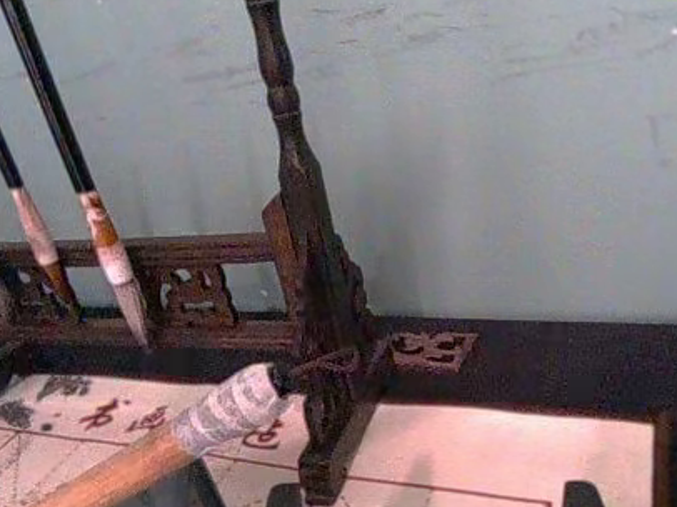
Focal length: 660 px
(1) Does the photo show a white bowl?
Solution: no
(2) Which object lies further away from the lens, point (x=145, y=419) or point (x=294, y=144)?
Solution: The more distant is point (x=145, y=419).
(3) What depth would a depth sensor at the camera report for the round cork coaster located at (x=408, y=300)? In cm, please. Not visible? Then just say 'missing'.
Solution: missing
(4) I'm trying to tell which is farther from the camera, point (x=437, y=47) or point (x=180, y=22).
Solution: Point (x=180, y=22) is more distant.
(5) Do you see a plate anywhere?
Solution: no
